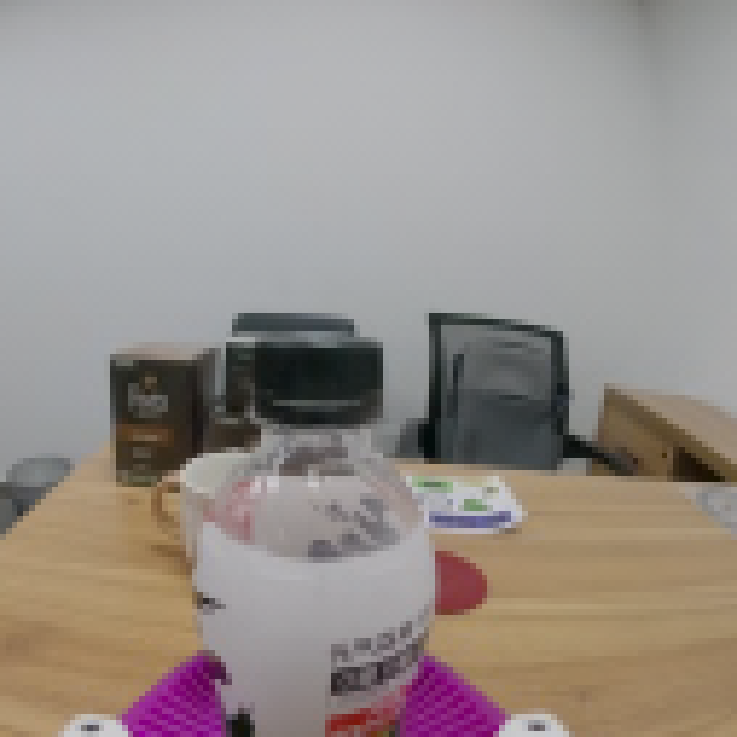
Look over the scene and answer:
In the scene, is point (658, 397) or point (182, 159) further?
point (182, 159)

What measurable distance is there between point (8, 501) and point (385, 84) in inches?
88.86

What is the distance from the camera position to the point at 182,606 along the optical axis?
330 mm

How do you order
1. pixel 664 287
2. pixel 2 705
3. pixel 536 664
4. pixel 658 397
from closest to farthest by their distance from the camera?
pixel 2 705, pixel 536 664, pixel 658 397, pixel 664 287

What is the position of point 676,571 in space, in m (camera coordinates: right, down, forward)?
(0.340, 0.199, 0.439)

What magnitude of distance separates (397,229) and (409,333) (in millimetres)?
368

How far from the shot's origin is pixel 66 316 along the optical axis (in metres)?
1.663

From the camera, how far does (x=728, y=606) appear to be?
37.1 centimetres

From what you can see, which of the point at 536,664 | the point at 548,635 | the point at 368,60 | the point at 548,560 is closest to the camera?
the point at 536,664

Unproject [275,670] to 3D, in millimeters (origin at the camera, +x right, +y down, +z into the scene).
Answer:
(-17, 58, 84)

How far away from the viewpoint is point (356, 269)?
1728mm

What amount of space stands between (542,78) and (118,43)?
159.4 centimetres

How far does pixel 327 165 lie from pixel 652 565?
5.123 feet

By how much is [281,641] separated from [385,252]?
170.3 centimetres

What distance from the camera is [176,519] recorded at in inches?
16.26

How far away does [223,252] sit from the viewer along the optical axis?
5.509ft

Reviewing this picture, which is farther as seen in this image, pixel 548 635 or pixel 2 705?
pixel 548 635

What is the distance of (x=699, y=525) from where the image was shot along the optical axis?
0.553 metres

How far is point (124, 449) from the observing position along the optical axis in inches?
19.81

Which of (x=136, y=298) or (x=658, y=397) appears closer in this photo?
(x=658, y=397)

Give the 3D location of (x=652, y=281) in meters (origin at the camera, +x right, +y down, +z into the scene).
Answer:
(1.152, -0.393, 1.800)

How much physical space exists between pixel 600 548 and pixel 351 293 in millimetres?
1371

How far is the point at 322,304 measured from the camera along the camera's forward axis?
1741 mm
